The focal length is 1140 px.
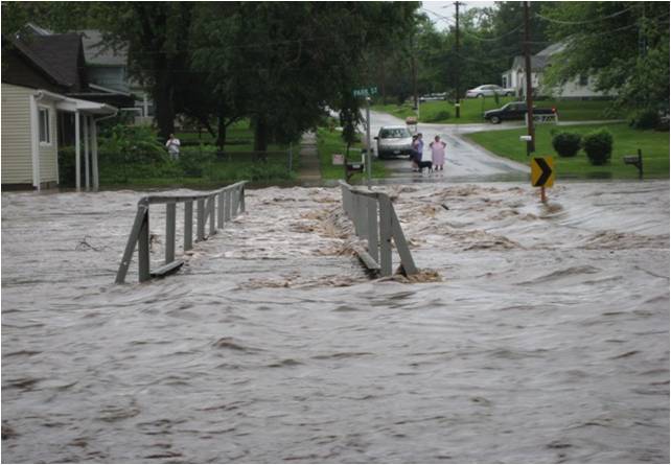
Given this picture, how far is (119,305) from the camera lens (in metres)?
12.2

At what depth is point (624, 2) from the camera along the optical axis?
6762 centimetres

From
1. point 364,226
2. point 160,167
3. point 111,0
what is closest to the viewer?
point 364,226

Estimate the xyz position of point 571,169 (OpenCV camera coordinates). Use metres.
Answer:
(10.17, -2.71, 49.34)

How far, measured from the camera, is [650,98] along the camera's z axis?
163 feet

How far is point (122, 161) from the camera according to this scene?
50.7 meters

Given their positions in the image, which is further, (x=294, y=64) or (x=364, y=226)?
(x=294, y=64)

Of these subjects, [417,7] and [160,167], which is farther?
[417,7]

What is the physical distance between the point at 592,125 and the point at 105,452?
7339 centimetres

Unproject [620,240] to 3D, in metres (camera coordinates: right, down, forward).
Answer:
(4.51, 0.13, 18.11)

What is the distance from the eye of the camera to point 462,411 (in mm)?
7270

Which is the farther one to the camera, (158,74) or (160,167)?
(158,74)

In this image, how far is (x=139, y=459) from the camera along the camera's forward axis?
249 inches

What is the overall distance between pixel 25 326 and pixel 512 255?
7544 millimetres

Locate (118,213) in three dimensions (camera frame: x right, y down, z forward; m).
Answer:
(-5.51, -0.48, 29.05)

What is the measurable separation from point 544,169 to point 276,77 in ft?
93.6

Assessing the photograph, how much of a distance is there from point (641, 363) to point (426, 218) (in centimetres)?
1682

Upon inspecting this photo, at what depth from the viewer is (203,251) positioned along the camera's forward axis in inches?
686

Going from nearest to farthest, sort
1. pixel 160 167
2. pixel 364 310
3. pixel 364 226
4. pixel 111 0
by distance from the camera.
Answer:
pixel 364 310 < pixel 364 226 < pixel 160 167 < pixel 111 0

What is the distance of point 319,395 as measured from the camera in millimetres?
7844

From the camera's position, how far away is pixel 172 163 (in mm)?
51188

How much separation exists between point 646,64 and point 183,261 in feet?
122

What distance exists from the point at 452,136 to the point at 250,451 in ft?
236
